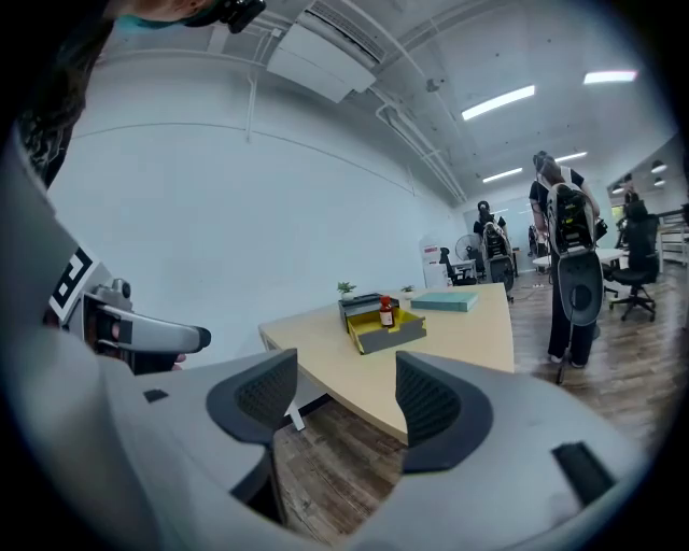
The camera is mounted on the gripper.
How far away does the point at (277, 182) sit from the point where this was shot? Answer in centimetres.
That's 106.8 centimetres.

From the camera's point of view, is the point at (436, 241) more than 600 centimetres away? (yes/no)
no

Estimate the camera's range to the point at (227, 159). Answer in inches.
32.9 inches from the camera.

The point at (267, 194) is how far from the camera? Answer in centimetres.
101.4 centimetres from the camera.

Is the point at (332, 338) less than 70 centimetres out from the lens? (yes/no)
yes

